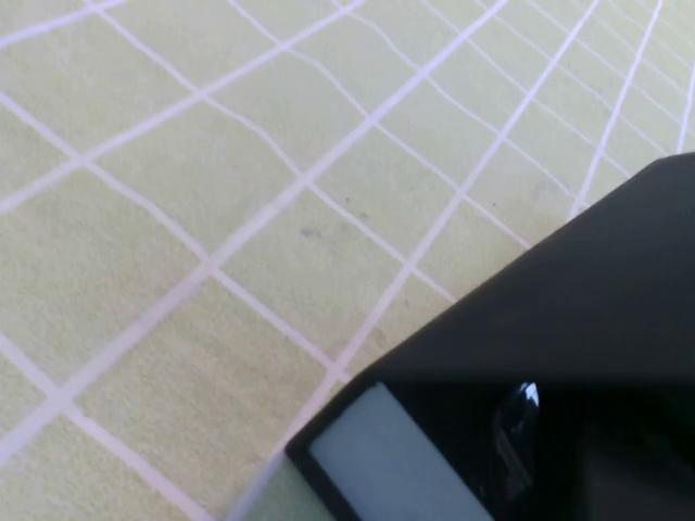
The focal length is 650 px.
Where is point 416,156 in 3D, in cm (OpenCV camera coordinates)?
(2.5, -3.8, 22.3)

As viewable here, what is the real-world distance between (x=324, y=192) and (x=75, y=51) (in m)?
0.08

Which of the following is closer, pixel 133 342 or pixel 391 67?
pixel 133 342

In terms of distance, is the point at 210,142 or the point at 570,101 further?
the point at 570,101

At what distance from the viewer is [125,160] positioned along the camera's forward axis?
16.2 cm

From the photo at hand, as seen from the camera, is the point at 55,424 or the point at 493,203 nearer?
the point at 55,424

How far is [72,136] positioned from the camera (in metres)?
0.16

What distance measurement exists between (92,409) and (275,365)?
0.04 meters

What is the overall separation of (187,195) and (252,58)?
7.0cm

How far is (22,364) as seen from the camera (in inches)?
4.84

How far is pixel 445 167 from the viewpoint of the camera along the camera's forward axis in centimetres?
22.7

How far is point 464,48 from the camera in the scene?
285 millimetres

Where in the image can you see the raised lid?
[586,294]

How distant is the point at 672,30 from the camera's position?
0.44 m

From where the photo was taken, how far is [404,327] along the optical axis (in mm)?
175

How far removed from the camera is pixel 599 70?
342 millimetres

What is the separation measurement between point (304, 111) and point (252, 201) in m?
0.05

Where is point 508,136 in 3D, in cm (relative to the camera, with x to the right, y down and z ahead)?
(6.5, -5.3, 25.9)
